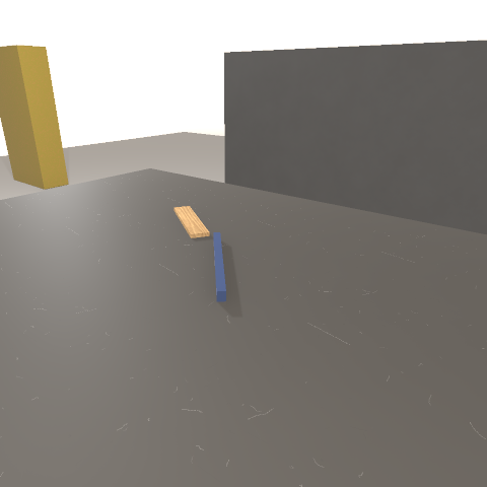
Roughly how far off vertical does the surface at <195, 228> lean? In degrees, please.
89
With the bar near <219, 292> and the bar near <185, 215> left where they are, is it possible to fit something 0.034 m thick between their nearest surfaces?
no
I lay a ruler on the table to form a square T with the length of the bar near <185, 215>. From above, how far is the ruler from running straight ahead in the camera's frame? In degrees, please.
70
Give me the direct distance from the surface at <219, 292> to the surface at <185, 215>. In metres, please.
0.245
